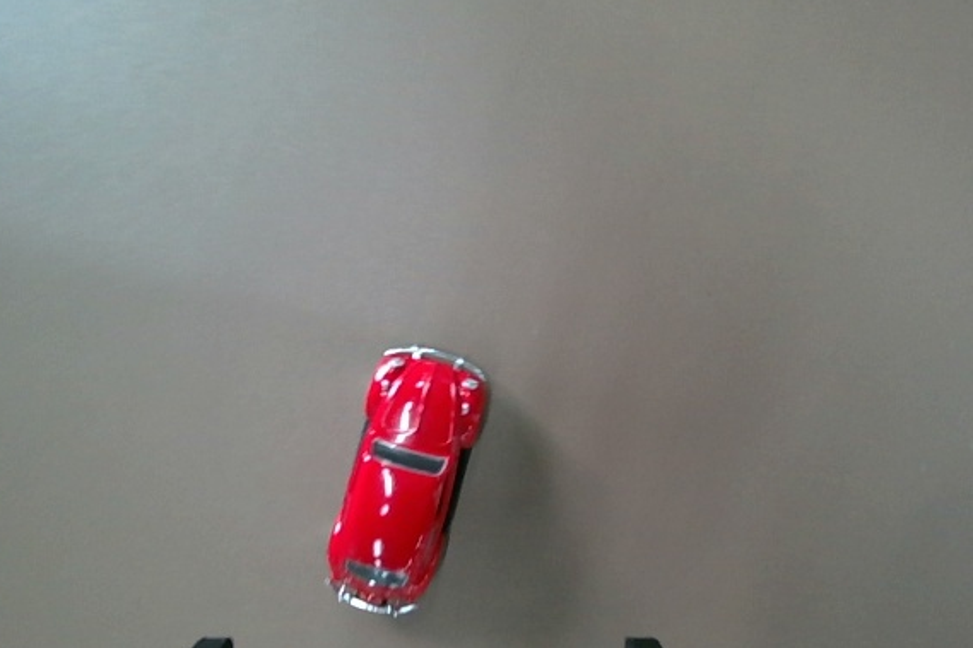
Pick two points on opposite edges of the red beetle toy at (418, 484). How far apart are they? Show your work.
Physical size ≈ 4.5 cm
Endpoints: (353, 467), (457, 495)
Apparent size = sqrt((457 - 353)^2 + (495 - 467)^2) = 108 px
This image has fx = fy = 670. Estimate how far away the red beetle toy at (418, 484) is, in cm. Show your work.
Distance = focal length * physical size / apparent size = 670 * 4.5 / 108 = 27.9 cm
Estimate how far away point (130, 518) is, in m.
0.290
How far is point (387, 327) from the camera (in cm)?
28.3
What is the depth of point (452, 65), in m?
0.270
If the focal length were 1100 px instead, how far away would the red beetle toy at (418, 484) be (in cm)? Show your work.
Distance = focal length * physical size / apparent size = 1100 * 4.5 / 108 = 45.8 cm
